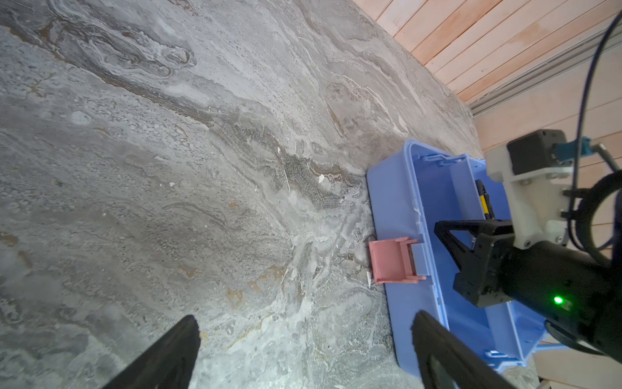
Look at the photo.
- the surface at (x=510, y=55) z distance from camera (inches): 23.0
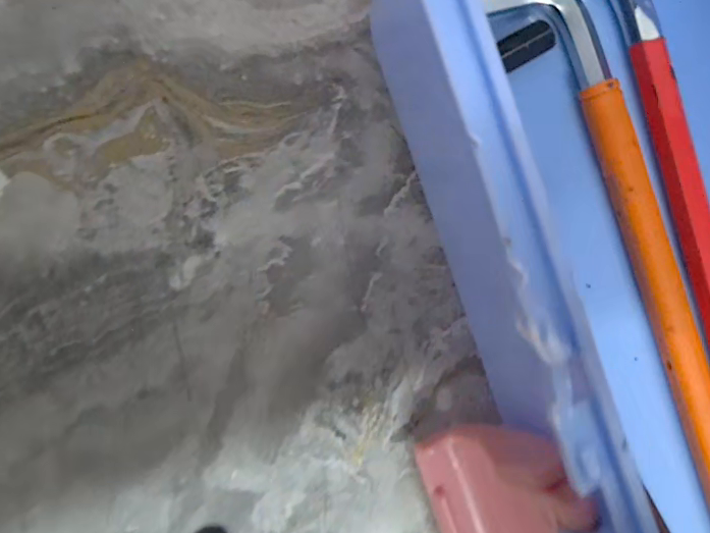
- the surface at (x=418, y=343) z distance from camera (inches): 6.8
